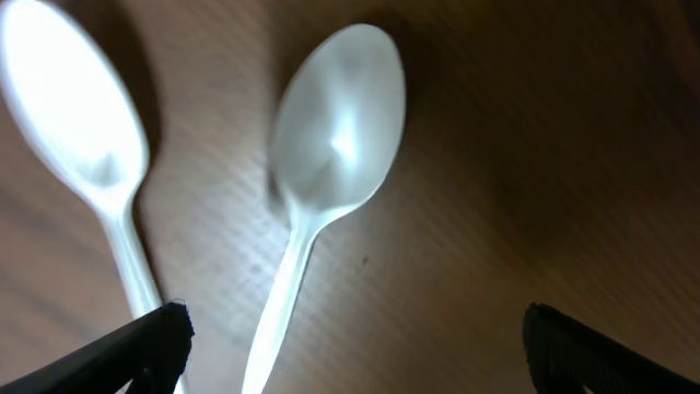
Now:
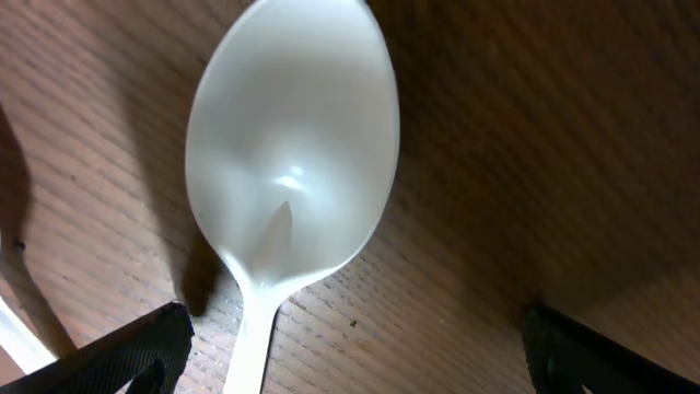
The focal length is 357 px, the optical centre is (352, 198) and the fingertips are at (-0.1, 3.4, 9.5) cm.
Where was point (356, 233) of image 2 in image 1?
[372, 177]
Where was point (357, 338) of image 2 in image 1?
[365, 274]
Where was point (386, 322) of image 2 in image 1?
[389, 260]
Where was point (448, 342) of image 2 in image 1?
[431, 281]
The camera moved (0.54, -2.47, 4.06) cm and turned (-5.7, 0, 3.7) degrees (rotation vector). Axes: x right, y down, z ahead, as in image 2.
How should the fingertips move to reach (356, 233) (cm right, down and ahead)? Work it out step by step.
Same point in image 1: (372, 177)
Lens distortion: small
Without the rotation = (372, 177) rotated by (5.7, 0, -3.7) degrees = (370, 140)
Shift in y = 140 - 233 = -93 px
Pixels from centre = 140 - 198 = -58 px
Depth = (focal length * move down - pixels from centre * move ahead) / shift = (357 * (-2.47) - (-58) * 4.06) / (-93) = (-881.79 - (-235.48)) / (-93) = -646.31 / (-93) = 6.9 cm
Right of the camera = (x - centre x) * depth / focal length = (356 - 352) * 6.9 / 357 = 0.1 cm
Down from the camera = (y - centre y) * depth / focal length = (233 - 198) * 6.9 / 357 = 0.7 cm
Offset = (right, down, depth) - fingertips = (0.1, 0.7, 6.9) - (-0.1, 3.4, 9.5) = (0.2, -2.7, -2.6) cm
Is that point where the fingertips would close? no
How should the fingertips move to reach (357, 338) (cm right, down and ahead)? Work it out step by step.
Same point in image 1: (365, 274)
Lens distortion: small
Without the rotation = (365, 274) rotated by (5.7, 0, -3.7) degrees = (368, 237)
Shift in y = 237 - 338 = -101 px
Pixels from centre = 237 - 198 = 39 px
Depth = (focal length * move down - pixels from centre * move ahead) / shift = (357 * (-2.47) - 39 * 4.06) / (-101) = (-881.79 - 158.34) / (-101) = -1040.13 / (-101) = 10.3 cm
Right of the camera = (x - centre x) * depth / focal length = (357 - 352) * 10.3 / 357 = 0.1 cm
Down from the camera = (y - centre y) * depth / focal length = (338 - 198) * 10.3 / 357 = 4.0 cm
Offset = (right, down, depth) - fingertips = (0.1, 4.0, 10.3) - (-0.1, 3.4, 9.5) = (0.2, 0.6, 0.8) cm
Is that point where the fingertips would close? yes
